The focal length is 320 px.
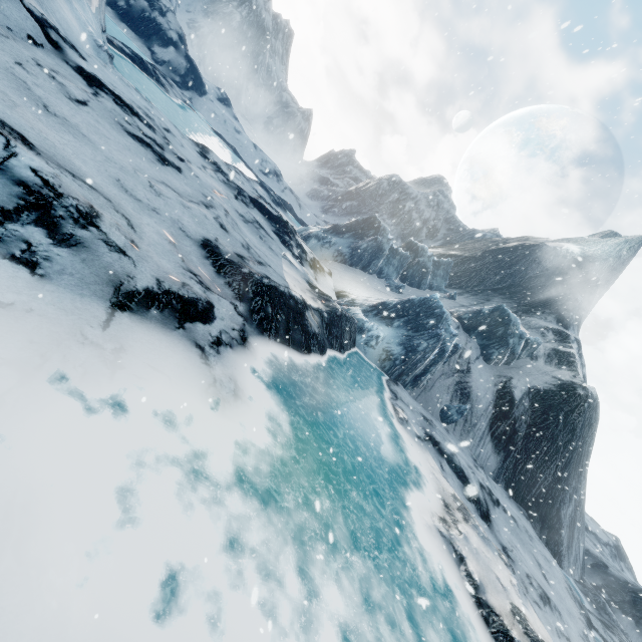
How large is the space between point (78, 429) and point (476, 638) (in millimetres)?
10336

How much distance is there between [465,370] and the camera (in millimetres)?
25422

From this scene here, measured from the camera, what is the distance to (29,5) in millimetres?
11492

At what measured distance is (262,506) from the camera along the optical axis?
5742 millimetres

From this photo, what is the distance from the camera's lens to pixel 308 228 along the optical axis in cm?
3192

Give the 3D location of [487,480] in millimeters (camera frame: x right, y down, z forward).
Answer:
(10085, 9720, 19500)

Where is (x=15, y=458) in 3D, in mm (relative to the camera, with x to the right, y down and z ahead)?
(-3299, 1490, 3467)

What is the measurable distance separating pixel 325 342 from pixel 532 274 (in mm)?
40402

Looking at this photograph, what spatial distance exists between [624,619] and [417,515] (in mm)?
30466

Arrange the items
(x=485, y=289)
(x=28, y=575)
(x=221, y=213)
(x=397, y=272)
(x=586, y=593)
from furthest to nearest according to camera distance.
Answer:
(x=485, y=289), (x=397, y=272), (x=586, y=593), (x=221, y=213), (x=28, y=575)

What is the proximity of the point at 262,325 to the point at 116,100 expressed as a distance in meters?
11.3

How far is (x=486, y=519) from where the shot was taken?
14.9 m

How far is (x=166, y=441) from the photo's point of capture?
5043 mm

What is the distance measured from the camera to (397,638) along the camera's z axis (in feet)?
20.0

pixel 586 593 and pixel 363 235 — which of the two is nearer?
pixel 586 593

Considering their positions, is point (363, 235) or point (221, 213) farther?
point (363, 235)

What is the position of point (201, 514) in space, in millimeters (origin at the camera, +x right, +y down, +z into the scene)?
(-1767, 2846, 4730)

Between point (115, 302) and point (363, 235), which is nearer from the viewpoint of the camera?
point (115, 302)

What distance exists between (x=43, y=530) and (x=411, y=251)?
40619mm

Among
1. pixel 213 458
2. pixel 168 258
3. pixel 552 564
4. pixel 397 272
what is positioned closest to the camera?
pixel 213 458

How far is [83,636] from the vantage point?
9.82ft

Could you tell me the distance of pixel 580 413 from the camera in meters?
25.9

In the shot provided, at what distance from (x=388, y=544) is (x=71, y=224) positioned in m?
9.94
